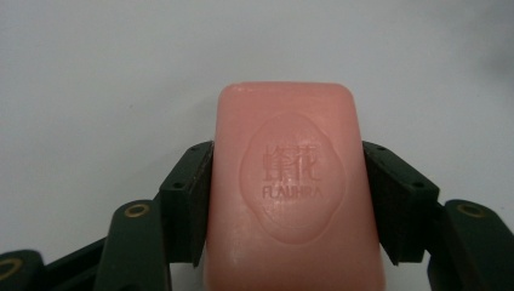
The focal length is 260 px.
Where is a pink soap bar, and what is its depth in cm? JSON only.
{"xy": [293, 239], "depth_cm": 7.4}
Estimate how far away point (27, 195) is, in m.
0.10
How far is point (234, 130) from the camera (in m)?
0.09
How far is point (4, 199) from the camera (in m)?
0.10
